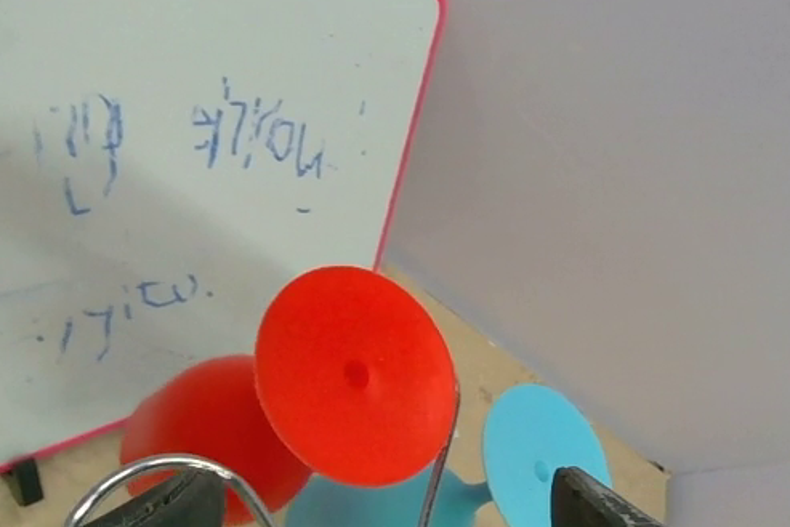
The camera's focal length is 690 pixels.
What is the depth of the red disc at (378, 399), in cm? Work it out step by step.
Actual size ≈ 7.3 cm
Opposite edges: (276, 297), (434, 456)
Size in the image = √((434 - 276)² + (456 - 297)²) = 224 px
Distance = focal length × actual size / size in the image = 690 × 7.3 / 224 = 22.5 cm
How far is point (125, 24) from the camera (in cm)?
32.3
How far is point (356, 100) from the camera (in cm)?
46.8
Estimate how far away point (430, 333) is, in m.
0.24
